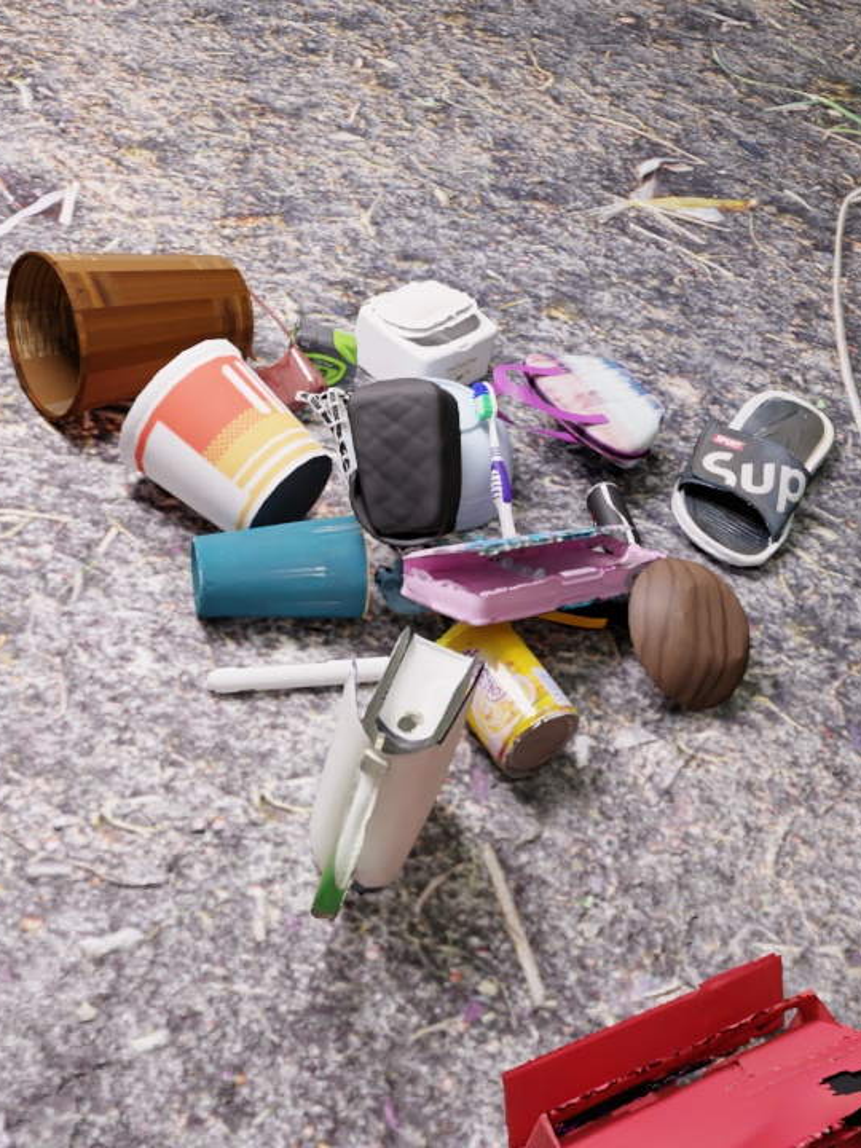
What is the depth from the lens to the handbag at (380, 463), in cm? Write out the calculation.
Edges: (397, 378), (397, 549)
True size parallel to the image plane: about 12.7 cm
Apparent size = 549 - 378 = 171 px
Focal length: about 1460 px
Distance = focal length * true size / apparent size = 1460 * 12.7 / 171 = 108.4 cm
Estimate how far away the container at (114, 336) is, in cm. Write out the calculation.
Edges: (6, 335), (253, 335)
True size parallel to the image plane: about 20.3 cm
Apparent size = 253 - 6 = 247 px
Distance = focal length * true size / apparent size = 1460 * 20.3 / 247 = 120.0 cm
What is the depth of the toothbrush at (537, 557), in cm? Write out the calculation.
Edges: (488, 562), (623, 543)
True size parallel to the image plane: about 10.9 cm
Apparent size = sqrt((623 - 488)^2 + (562 - 543)^2) = 136 px
Distance = focal length * true size / apparent size = 1460 * 10.9 / 136 = 117.0 cm
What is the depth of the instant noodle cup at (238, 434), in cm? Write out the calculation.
Edges: (159, 370), (307, 516)
True size parallel to the image plane: about 16.0 cm
Apparent size = sqrt((307 - 159)^2 + (516 - 370)^2) = 208 px
Distance = focal length * true size / apparent size = 1460 * 16.0 / 208 = 112.3 cm
